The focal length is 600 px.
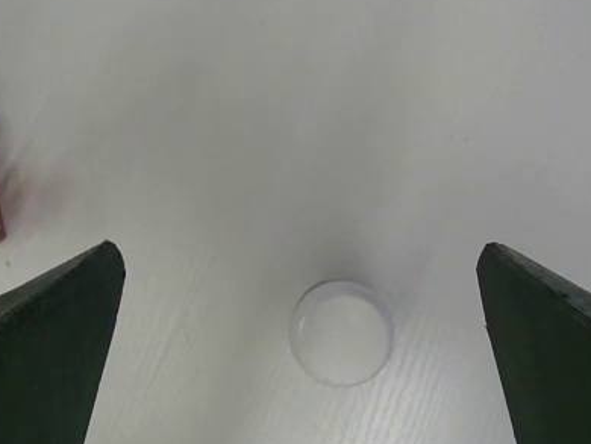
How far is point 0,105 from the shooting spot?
36.7 centimetres

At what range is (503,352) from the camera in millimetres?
132

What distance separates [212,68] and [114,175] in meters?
0.089

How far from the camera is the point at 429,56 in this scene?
0.366 m

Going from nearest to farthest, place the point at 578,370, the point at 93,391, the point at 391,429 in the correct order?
1. the point at 578,370
2. the point at 93,391
3. the point at 391,429

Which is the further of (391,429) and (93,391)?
(391,429)

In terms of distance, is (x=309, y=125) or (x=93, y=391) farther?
(x=309, y=125)

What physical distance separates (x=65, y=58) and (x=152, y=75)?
0.183 ft

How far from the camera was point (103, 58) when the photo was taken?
0.369 m

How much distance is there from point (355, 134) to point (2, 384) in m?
0.293

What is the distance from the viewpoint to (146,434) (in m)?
0.351

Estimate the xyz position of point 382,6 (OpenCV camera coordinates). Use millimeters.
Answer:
(56, -138, 369)

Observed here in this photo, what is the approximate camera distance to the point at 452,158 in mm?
361

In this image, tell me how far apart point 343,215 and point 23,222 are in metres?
0.192

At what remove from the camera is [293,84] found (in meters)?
0.366

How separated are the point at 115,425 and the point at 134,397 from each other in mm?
18

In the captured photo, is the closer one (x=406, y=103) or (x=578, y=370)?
(x=578, y=370)

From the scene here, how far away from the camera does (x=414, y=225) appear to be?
358 mm

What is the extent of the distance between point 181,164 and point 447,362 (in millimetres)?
198

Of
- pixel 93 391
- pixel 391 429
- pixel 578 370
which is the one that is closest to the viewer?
pixel 578 370

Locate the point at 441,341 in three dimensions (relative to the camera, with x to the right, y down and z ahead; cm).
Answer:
(8.6, 7.0, 35.3)

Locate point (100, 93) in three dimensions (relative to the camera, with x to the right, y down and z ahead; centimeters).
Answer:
(-12.1, -8.0, 36.7)

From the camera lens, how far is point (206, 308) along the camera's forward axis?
356 mm
